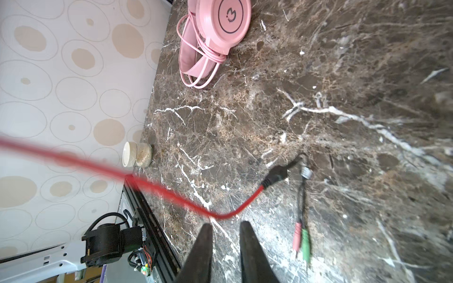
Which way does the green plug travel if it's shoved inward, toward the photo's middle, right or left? left
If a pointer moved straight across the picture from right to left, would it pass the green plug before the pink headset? yes
